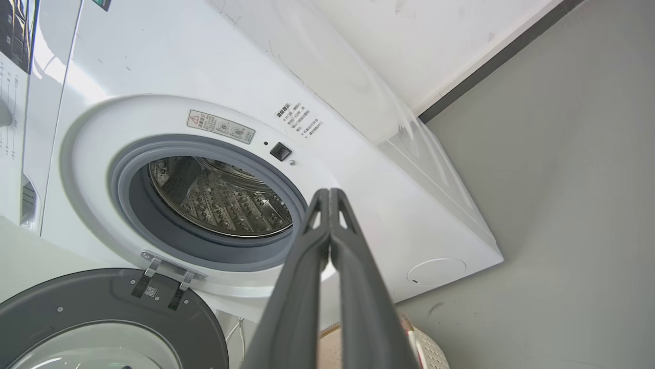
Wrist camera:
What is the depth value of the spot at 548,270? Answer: Approx. 44cm
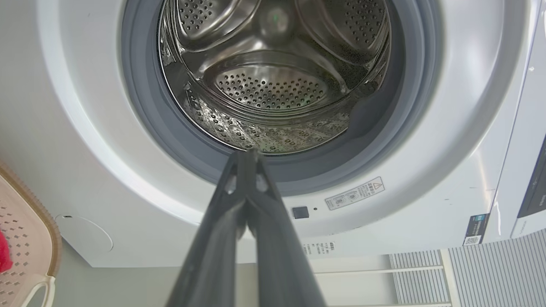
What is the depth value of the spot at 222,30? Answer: Approx. 63cm
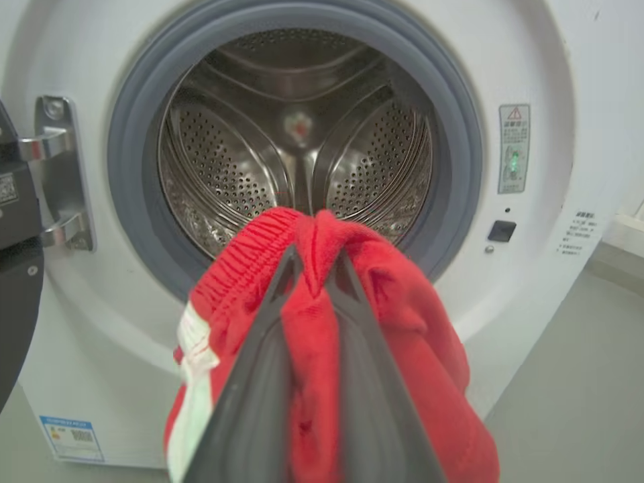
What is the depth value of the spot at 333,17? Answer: Approx. 24cm
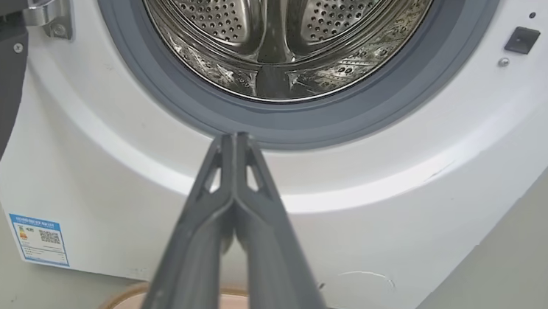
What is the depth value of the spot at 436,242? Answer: Approx. 49cm
